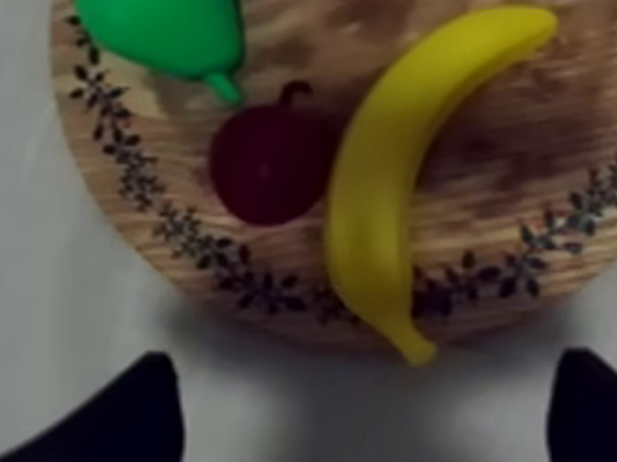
Q1. How far does the grainy wooden board located at (589,95) lie from the point of view of this shot, in mm? A rough figure will do.
A1. approximately 280 millimetres

Q2. Depth reading at the glossy plastic banana located at (390,170), in mm? A rough figure will do.
A2. approximately 264 millimetres

Q3. how far is it the grainy wooden board located at (589,95) to the glossy plastic banana located at (390,170)
Use mm. A rough figure will do.
A3. approximately 93 millimetres

Q4. How far does the camera sit from the surface at (343,99), in mm? A rough figure will do.
A4. approximately 304 millimetres

Q5. Find the real distance, not the image one, between the surface at (118,97) and the surface at (526,446). Use mm. A rough figure will do.
A5. approximately 238 millimetres

Q6. I need the actual distance from the surface at (442,177) to the surface at (343,99), not the on-screen one. Use mm. A rough figure will do.
A6. approximately 54 millimetres

Q7. From the camera, how far is the surface at (17,243), in mm? A rough figure will do.
A7. approximately 338 millimetres

